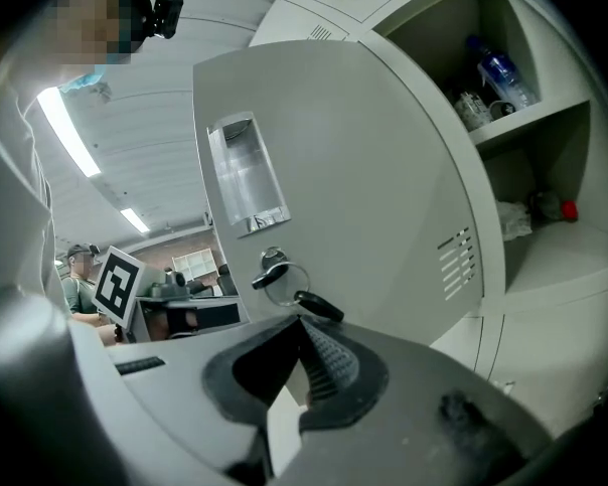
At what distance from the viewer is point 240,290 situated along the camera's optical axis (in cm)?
11.5

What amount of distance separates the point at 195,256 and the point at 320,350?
188.66 inches

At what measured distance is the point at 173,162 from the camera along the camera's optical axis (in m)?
1.712

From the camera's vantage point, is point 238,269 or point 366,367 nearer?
point 366,367

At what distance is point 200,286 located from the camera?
1.981 meters

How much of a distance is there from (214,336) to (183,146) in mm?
2626

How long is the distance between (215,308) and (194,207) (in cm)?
435.2

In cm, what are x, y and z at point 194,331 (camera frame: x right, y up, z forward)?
(-10.6, -8.8, 11.7)

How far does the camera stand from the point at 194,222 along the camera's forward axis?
389.2cm

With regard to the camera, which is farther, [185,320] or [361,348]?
[185,320]

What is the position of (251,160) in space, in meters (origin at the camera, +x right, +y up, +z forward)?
(-0.044, 0.069, 0.113)

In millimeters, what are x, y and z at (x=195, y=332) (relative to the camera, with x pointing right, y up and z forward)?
(-105, -89, 117)

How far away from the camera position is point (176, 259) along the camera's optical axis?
3462 mm

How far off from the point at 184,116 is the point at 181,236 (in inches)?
139.77

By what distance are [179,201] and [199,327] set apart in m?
3.877

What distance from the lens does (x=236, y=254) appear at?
114 mm

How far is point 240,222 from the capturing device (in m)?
0.114

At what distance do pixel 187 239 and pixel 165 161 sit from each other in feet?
9.072

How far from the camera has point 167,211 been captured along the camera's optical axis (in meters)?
2.789

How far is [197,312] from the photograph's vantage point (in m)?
0.118
